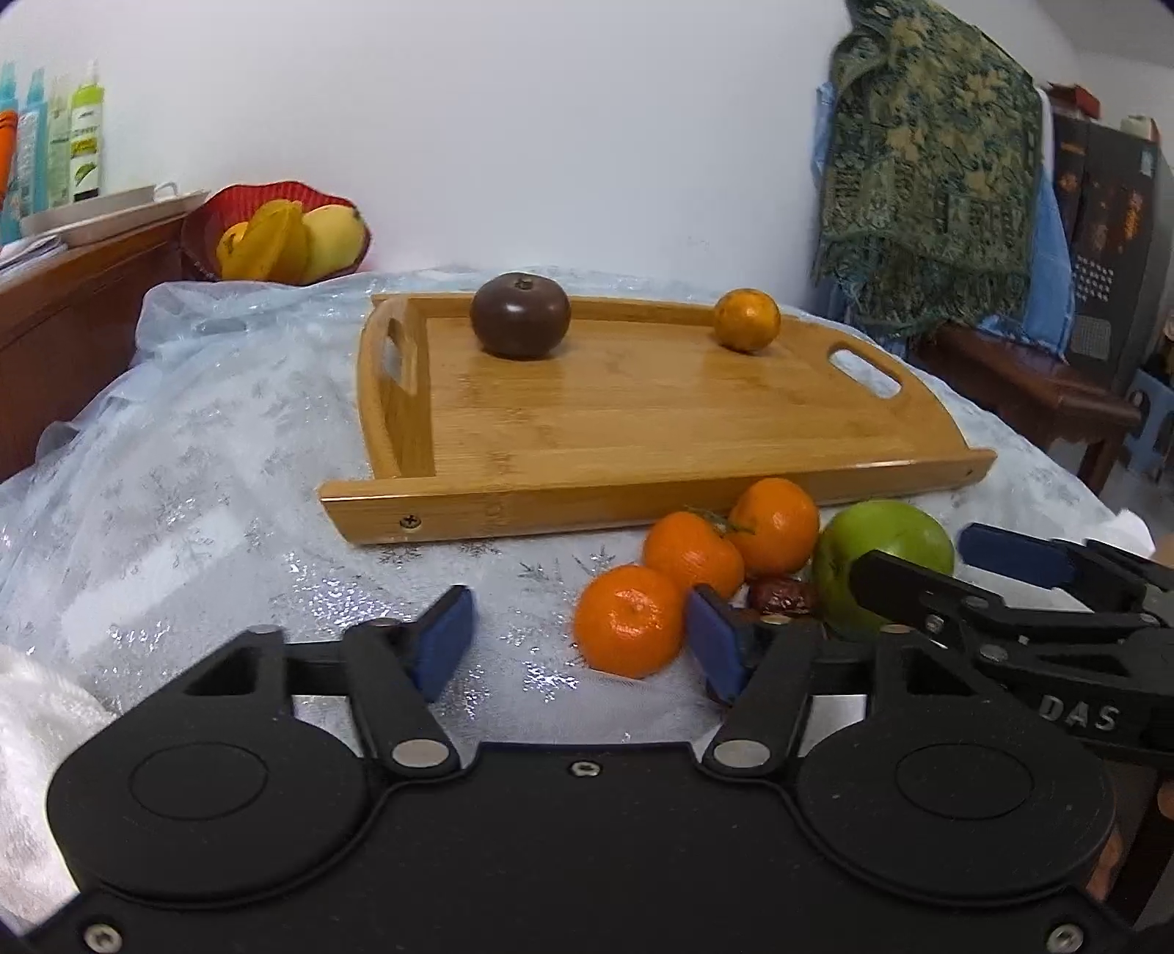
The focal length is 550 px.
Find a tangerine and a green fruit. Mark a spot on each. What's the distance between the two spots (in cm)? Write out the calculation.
Tangerine: at (629, 614), depth ≈ 16.0 cm
Green fruit: at (894, 528), depth ≈ 17.7 cm
Difference in the image plane ≈ 10.2 cm
Depth difference = 17.7 - 16.0 = 1.7 cm
Total distance = sqrt(difference in the image plane^2 + depth difference^2) = sqrt(10.2^2 + 1.7^2) = 10.3 cm
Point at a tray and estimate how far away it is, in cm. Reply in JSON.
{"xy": [642, 422], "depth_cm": 28.8}
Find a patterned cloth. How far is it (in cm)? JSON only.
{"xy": [927, 207], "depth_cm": 71.6}
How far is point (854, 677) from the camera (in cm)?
8.6
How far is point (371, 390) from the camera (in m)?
0.222
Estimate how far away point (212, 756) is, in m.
0.050
